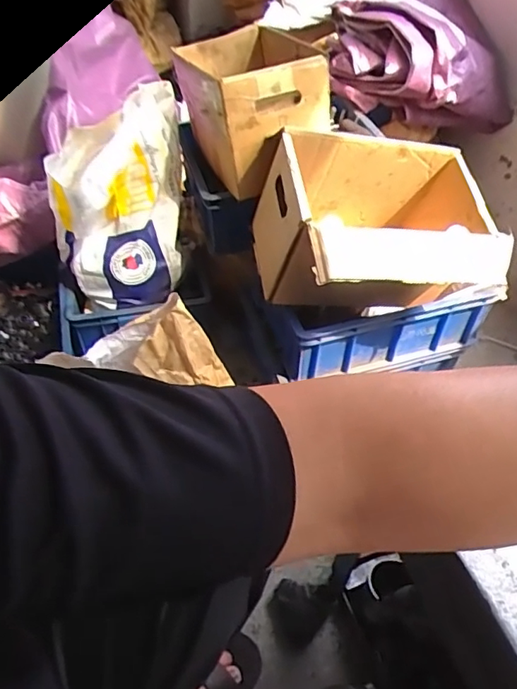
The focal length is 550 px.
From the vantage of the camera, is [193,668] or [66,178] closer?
[193,668]

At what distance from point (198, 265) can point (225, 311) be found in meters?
0.112

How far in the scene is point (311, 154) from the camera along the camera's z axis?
879 millimetres

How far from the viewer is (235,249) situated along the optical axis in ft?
3.529

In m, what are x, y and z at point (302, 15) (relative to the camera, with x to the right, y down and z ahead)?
(0.104, -0.774, 1.292)

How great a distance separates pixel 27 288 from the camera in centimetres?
122.1

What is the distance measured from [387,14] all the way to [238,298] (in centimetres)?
66.8

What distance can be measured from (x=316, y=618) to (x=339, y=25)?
4.039 feet

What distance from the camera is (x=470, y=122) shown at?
4.093 ft

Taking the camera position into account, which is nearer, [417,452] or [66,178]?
[417,452]

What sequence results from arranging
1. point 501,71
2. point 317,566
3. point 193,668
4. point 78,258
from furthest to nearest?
point 501,71 > point 78,258 > point 317,566 > point 193,668

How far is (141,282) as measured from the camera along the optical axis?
3.497 ft

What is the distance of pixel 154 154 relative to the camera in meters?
0.985

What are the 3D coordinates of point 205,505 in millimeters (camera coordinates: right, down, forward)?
(-23, 69, 238)

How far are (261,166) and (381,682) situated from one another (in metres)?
0.819

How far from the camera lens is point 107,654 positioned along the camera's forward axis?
1.374 feet

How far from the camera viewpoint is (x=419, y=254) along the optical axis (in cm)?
75.4

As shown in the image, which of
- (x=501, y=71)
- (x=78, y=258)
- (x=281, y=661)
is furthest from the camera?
(x=501, y=71)

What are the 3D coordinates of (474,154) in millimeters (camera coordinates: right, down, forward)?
(521, -460, 1329)

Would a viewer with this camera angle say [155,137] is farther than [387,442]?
Yes

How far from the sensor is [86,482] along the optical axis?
22.6 cm

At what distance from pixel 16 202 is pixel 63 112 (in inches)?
8.64

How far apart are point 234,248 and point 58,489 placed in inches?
34.80
